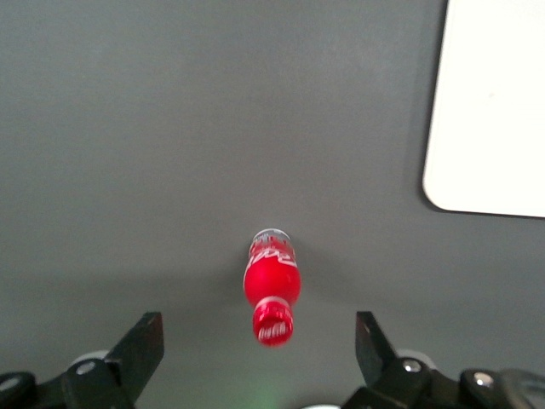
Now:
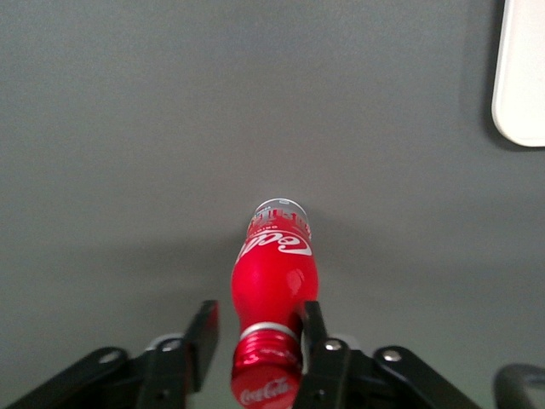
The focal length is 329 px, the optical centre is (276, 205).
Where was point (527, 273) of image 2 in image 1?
[445, 301]
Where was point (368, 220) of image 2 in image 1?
[333, 251]
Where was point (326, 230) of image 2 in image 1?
[302, 256]
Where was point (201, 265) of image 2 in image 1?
[205, 274]
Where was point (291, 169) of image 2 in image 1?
[281, 208]
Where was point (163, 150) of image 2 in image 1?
[189, 185]
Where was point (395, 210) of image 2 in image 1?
[353, 246]
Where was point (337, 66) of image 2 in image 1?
[320, 141]
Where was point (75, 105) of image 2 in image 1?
[128, 146]
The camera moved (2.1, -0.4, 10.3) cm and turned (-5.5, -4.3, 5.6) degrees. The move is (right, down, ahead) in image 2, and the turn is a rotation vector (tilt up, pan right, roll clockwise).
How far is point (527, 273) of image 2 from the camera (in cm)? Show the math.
In image 1: (445, 301)
Lens distortion: small
Without the rotation = (445, 301) rotated by (5.5, 4.3, -5.6) degrees = (481, 253)
Parallax in x = 481 - 527 = -46 px
Pixels from centre = 481 - 276 = 205 px
Depth = (focal length × move right - pixels from centre × move ahead) / parallax = (329 × 2.1 - 205 × 10.3) / (-46) = (690.9 - 2111.5) / (-46) = -1420.6 / (-46) = 30.9 cm
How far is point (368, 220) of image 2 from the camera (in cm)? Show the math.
In image 1: (333, 251)
Lens distortion: small
Without the rotation = (333, 251) rotated by (5.5, 4.3, -5.6) degrees = (361, 213)
Parallax in x = 361 - 368 = -7 px, too small to triangulate
Depth ≈ 29.0 cm
